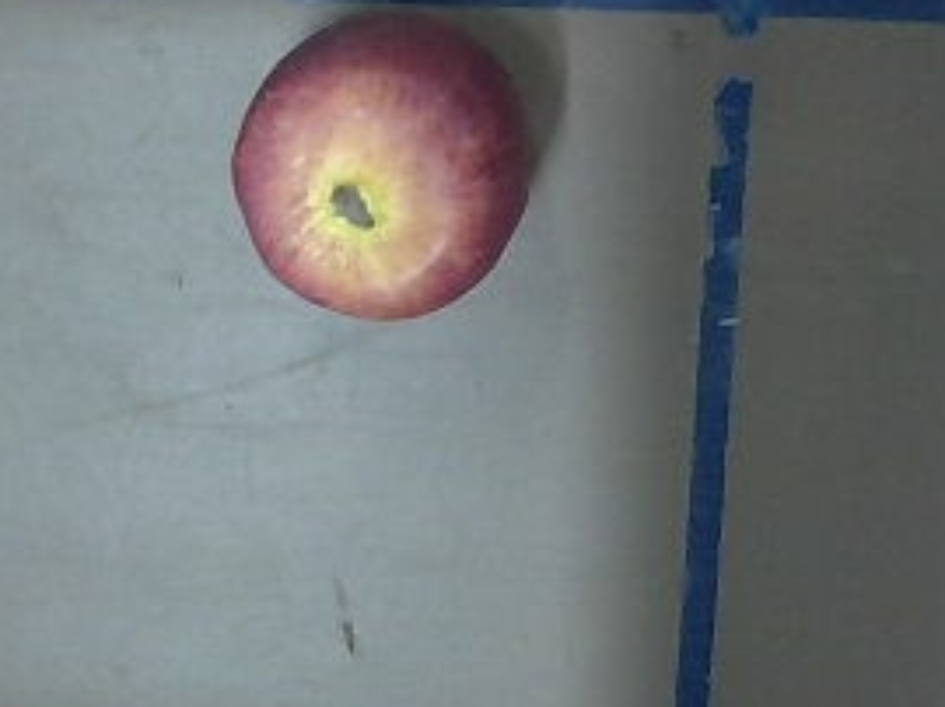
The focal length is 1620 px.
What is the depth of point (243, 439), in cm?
47.0
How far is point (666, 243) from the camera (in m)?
0.45
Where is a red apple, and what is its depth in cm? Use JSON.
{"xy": [383, 155], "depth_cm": 38.7}
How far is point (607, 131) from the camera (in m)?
0.44
